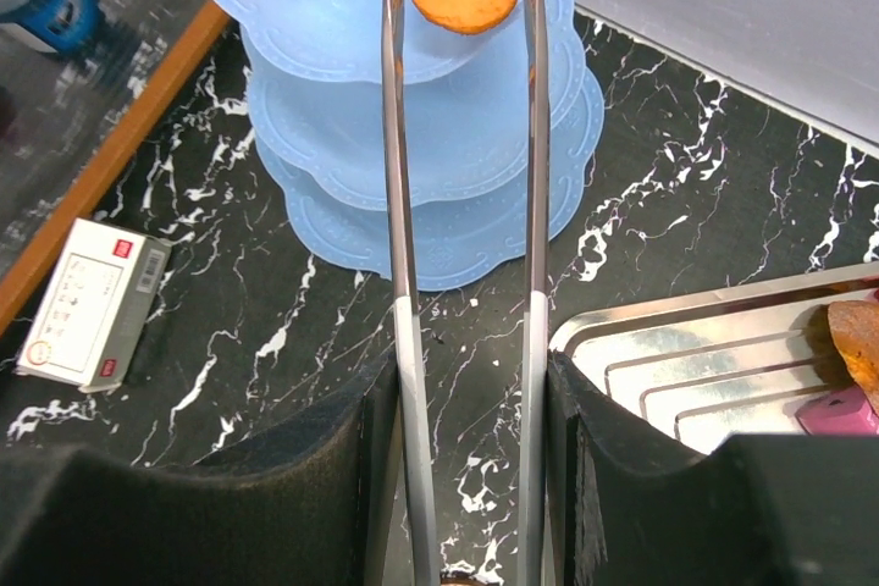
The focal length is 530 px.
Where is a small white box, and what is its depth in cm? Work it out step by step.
Position in the image: (88, 322)
Edges: (66, 381), (124, 229)
Size in the image = √((124 - 66)² + (381 - 229)²) = 163 px
Real size ≈ 11.2 cm
Depth = focal length · real size / size in the image = 530 · 11.2 / 163 = 36.4 cm
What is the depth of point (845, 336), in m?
0.366
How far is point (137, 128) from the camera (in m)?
0.398
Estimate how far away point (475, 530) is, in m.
0.382
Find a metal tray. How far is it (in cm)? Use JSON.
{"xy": [711, 360], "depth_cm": 39.7}
